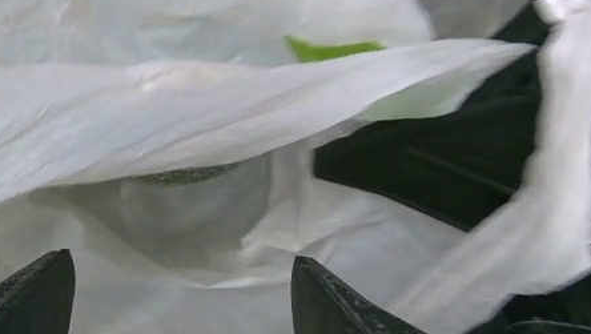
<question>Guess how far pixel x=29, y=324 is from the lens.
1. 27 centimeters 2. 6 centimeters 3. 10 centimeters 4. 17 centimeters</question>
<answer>3</answer>
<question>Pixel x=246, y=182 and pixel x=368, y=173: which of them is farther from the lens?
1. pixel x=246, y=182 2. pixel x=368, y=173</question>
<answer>1</answer>
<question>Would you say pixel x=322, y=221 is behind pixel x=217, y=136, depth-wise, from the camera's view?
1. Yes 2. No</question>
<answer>1</answer>
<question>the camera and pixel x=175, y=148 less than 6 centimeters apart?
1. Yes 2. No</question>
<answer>2</answer>
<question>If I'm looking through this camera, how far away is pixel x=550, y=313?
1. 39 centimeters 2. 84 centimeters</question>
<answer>1</answer>
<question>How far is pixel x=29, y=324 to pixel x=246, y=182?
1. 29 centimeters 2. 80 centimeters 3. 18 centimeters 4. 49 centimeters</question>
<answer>3</answer>
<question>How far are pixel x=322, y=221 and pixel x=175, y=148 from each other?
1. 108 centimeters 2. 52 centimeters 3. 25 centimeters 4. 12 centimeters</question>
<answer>4</answer>
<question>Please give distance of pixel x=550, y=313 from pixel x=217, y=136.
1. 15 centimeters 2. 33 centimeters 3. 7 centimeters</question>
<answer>2</answer>
